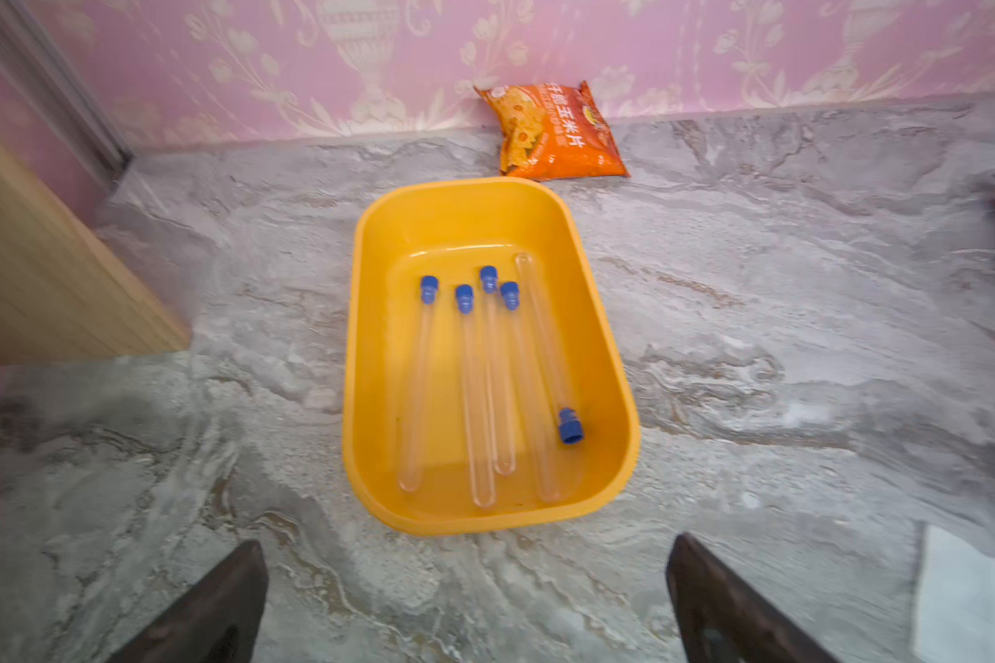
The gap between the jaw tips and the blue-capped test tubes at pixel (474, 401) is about 0.207 m.
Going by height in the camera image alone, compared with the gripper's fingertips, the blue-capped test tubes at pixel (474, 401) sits higher.
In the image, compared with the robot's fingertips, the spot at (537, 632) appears lower.
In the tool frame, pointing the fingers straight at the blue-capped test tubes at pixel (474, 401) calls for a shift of 0.004 m to the right and 0.096 m down.
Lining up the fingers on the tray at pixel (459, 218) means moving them 0.008 m to the left and 0.003 m up.
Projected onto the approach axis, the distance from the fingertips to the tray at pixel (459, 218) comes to 0.298 m.
